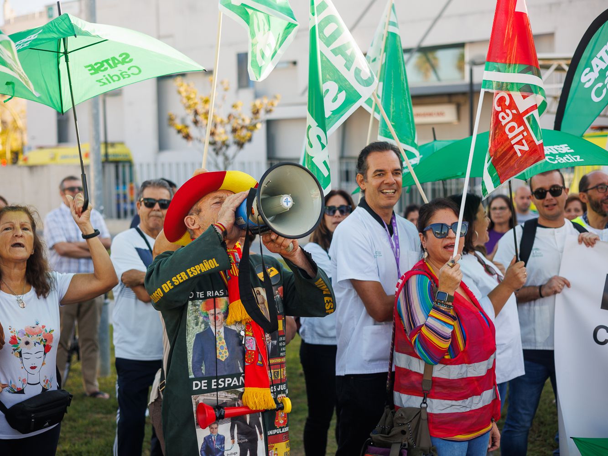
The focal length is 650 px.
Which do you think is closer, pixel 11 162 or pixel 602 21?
pixel 602 21

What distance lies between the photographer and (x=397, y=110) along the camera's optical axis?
484cm

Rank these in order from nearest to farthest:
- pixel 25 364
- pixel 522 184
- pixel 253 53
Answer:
pixel 25 364
pixel 253 53
pixel 522 184

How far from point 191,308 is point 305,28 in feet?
67.5

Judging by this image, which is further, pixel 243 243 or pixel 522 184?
pixel 522 184

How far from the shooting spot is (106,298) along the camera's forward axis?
7222mm

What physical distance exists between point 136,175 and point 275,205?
1881 cm

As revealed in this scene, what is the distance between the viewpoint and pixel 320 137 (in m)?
3.83

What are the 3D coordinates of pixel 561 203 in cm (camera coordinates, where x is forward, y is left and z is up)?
(440, -174, 16)

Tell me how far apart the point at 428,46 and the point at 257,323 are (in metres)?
19.6

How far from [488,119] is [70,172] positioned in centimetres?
1091

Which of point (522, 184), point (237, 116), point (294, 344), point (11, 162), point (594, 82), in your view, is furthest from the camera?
point (11, 162)

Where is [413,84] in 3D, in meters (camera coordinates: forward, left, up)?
(21.11, -3.57, 4.68)

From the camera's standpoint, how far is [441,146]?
5.19 m

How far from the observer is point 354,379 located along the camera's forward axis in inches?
139

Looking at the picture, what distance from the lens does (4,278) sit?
3.30m

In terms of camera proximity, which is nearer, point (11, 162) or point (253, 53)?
point (253, 53)

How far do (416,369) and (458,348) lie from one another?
25cm

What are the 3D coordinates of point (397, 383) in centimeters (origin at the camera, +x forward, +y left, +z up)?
(332, -48, -80)

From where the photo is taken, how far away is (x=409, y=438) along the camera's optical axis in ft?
10.1

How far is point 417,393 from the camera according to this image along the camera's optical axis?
321 centimetres

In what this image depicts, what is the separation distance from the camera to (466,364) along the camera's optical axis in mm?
3175

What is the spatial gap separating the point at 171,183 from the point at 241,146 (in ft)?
51.9
